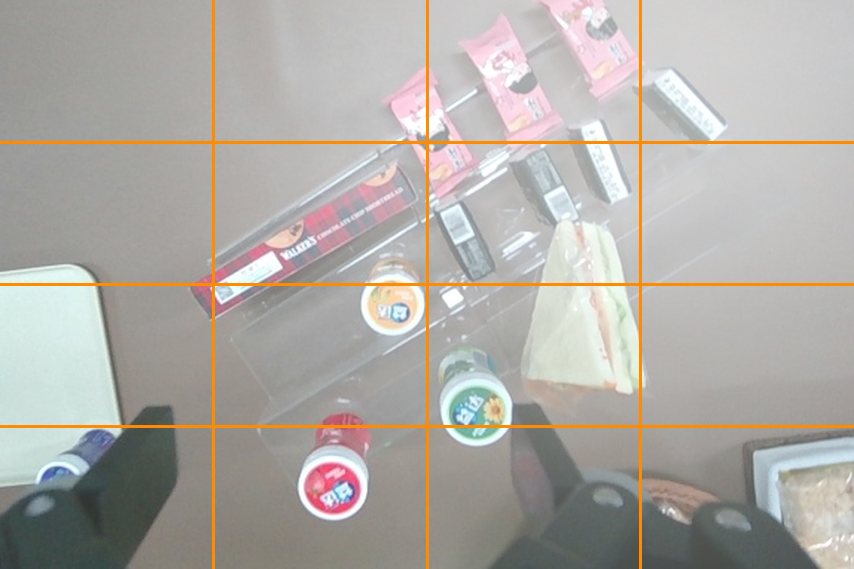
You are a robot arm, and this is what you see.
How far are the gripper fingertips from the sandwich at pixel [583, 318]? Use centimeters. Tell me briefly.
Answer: About 31.9 centimetres straight-line.
